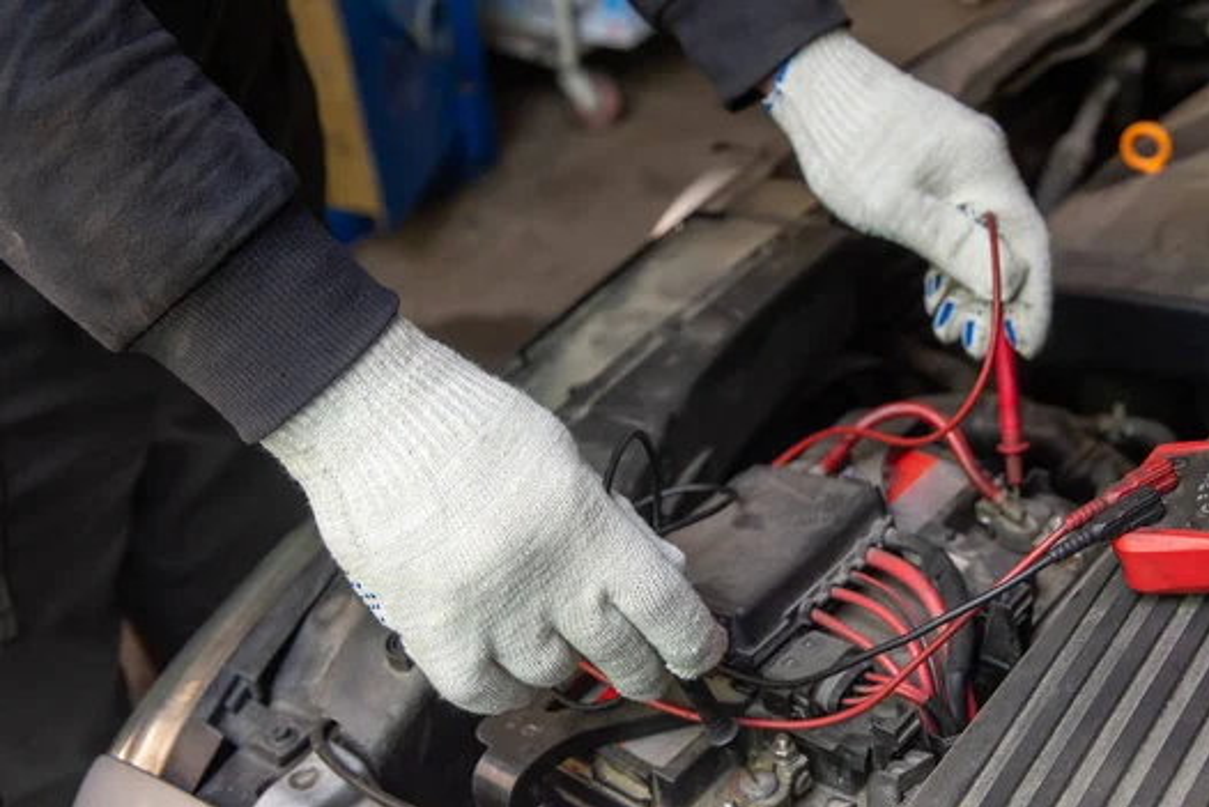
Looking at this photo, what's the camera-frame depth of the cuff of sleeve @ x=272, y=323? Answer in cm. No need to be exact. 83 cm from the camera.
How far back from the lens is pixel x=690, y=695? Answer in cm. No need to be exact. Approximately 88 cm.
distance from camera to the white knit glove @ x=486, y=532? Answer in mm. About 818 mm from the camera.
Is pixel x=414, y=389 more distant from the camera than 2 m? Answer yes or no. No
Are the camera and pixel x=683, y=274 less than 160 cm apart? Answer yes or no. Yes
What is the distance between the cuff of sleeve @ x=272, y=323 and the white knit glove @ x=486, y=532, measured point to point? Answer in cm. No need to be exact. Somewhere around 12 cm.
